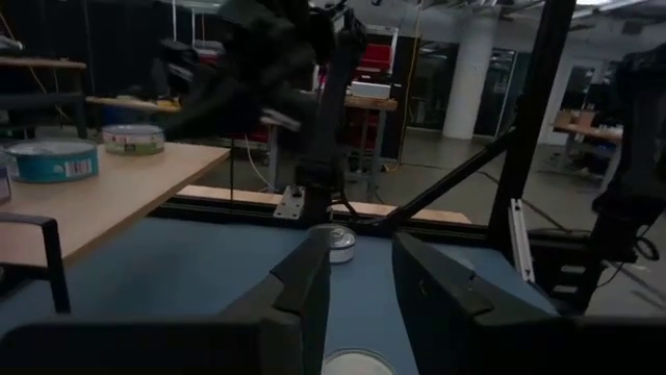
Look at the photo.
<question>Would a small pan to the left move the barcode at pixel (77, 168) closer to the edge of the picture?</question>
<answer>no</answer>
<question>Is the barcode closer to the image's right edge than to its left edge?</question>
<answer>no</answer>
